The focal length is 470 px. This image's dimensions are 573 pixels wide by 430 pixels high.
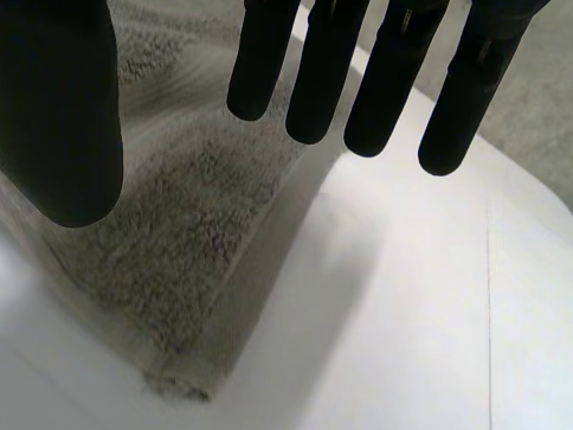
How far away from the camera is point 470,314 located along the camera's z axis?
0.24 m

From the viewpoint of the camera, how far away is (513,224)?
1.247 ft

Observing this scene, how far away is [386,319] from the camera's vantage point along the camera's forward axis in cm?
20.2

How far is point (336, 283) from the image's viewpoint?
0.649 feet

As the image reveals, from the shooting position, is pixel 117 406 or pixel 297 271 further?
pixel 297 271

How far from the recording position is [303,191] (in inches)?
8.94

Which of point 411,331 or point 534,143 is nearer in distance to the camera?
point 411,331

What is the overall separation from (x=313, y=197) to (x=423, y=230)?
0.280 feet

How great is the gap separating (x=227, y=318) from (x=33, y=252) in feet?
0.20

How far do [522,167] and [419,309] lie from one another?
43.0 cm

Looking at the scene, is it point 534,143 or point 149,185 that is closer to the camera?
point 149,185

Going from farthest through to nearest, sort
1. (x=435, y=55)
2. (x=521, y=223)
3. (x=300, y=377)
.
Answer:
1. (x=435, y=55)
2. (x=521, y=223)
3. (x=300, y=377)

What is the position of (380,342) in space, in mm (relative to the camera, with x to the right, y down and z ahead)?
(38, 51, 189)

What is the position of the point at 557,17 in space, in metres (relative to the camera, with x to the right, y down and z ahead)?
(0.288, -0.211, 0.498)

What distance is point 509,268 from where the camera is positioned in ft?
1.02

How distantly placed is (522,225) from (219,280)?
319 mm

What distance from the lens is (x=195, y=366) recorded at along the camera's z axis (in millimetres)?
136

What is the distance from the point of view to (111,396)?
0.12 m

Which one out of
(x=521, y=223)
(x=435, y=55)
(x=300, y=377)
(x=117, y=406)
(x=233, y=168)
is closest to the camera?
(x=117, y=406)

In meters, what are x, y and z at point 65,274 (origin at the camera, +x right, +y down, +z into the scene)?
(-0.063, 0.017, 0.130)

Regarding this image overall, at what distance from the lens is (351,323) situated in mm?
186

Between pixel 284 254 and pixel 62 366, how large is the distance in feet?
0.31

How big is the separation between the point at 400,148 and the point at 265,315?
0.772ft
